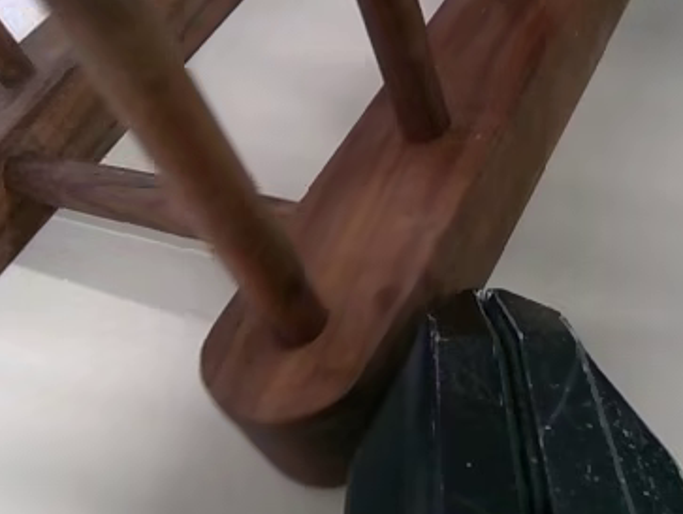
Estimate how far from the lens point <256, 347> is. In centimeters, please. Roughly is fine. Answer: 10 centimeters
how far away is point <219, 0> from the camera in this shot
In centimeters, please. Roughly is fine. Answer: 20 centimeters
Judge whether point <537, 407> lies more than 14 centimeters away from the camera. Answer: no
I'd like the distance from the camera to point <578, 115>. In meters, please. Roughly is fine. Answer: 0.14 meters
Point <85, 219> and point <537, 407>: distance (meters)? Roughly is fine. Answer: 0.13 meters
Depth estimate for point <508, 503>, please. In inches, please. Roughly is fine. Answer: 2 inches
